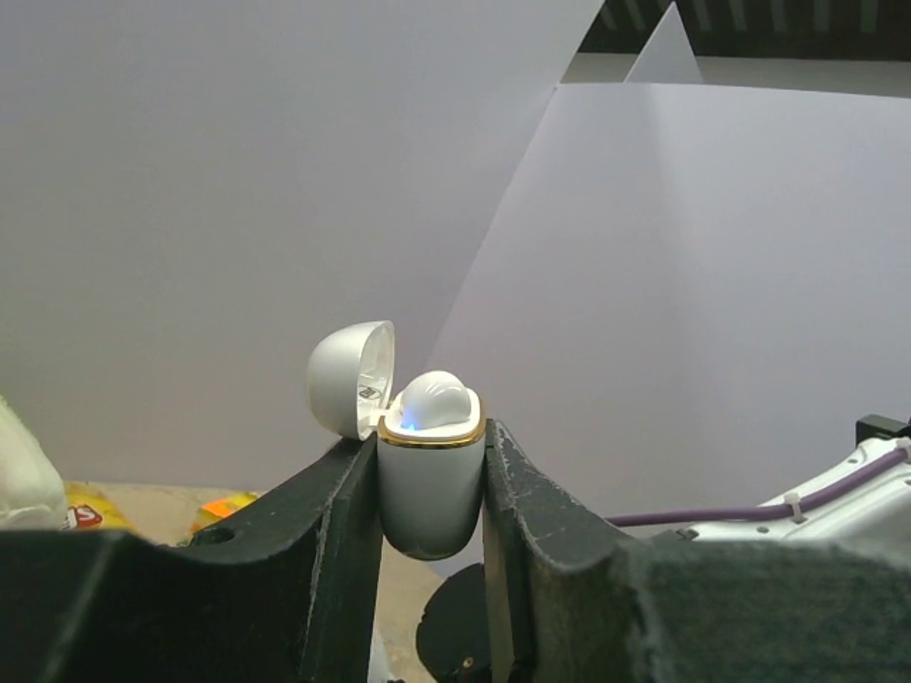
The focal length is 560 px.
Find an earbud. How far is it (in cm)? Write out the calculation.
Pixel: (434, 399)
Edge pixels: (402, 400), (470, 400)
Size in the image = 470 - 402 = 68 px
Physical size ≈ 1.4 cm
Distance = focal length * physical size / size in the image = 560 * 1.4 / 68 = 11.5 cm
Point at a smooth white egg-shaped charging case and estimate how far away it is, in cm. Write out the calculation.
Pixel: (432, 466)
Edge pixels: (350, 328), (472, 534)
Size in the image = sqrt((472 - 350)^2 + (534 - 328)^2) = 239 px
Physical size ≈ 5.1 cm
Distance = focal length * physical size / size in the image = 560 * 5.1 / 239 = 11.9 cm
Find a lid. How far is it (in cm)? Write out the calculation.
Pixel: (352, 363)
Edge pixels: (350, 326), (350, 437)
Size in the image = 437 - 326 = 111 px
Physical size ≈ 2.4 cm
Distance = focal length * physical size / size in the image = 560 * 2.4 / 111 = 12.1 cm
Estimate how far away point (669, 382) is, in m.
0.82
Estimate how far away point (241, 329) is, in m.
0.77
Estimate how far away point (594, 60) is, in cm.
328.9
